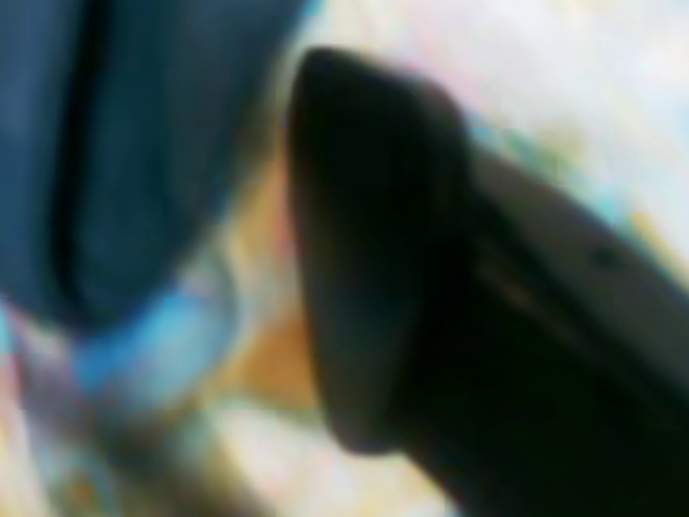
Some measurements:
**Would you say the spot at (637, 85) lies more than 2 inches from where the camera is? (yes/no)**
Yes

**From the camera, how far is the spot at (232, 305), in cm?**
11.1

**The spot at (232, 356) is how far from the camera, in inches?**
4.4

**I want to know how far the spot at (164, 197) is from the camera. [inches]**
4.4

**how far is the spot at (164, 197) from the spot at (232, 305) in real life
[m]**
0.014

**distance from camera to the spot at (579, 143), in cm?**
9.7

